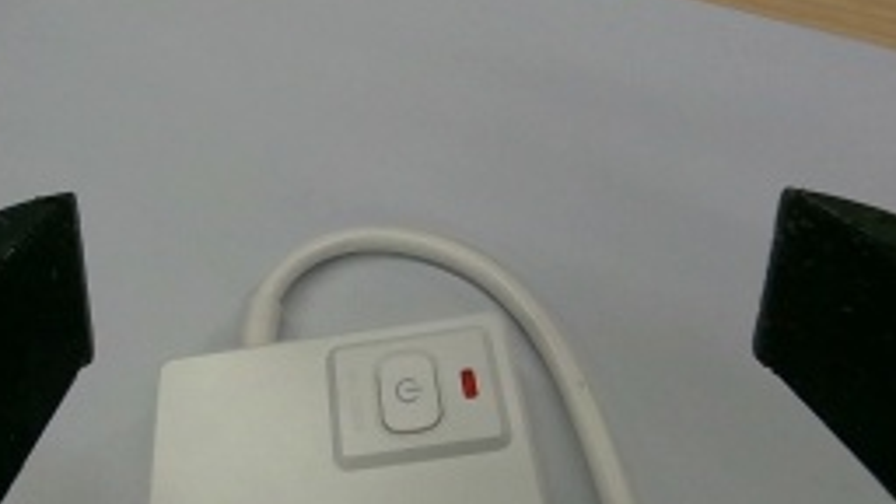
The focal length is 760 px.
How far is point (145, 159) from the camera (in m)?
0.265
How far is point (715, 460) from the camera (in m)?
0.178
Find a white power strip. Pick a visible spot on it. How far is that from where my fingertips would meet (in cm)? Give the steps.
Where the fingertips would meet: at (415, 215), depth ≈ 11.2 cm
White power strip: at (344, 477), depth ≈ 16.3 cm
Ahead = object depth - fingertip depth = 16.3 - 11.2 = 5.1 cm
Right of the fingertips ≈ -1.1 cm
Down from the fingertips ≈ 5.9 cm
Straight-line distance = √(ahead² + right² + down²) = √(5.1² + (-1.1)² + 5.9²) = 7.9 cm
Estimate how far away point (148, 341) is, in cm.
21.9
